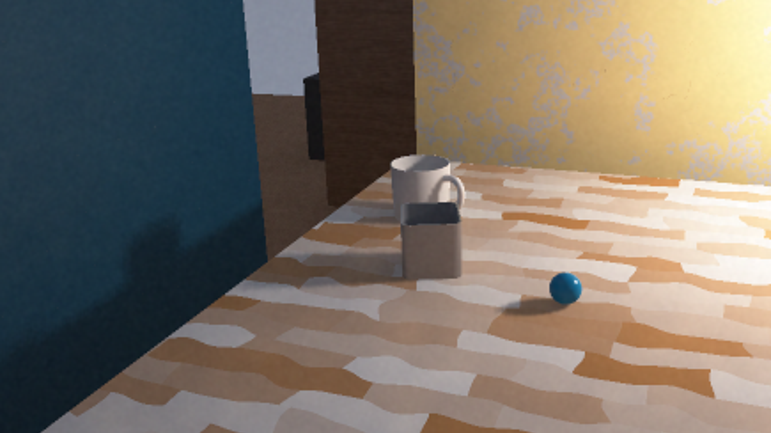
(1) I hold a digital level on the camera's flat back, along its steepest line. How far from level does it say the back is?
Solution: 70 degrees
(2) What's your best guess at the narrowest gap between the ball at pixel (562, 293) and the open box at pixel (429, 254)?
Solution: 4.3 inches
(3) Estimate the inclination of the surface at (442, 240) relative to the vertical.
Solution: 0 degrees
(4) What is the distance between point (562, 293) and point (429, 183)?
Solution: 11.4 inches
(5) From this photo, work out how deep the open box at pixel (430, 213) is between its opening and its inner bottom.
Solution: 2.5 inches
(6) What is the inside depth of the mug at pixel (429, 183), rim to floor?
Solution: 2.7 inches
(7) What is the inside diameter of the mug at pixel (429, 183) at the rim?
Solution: 3.1 inches
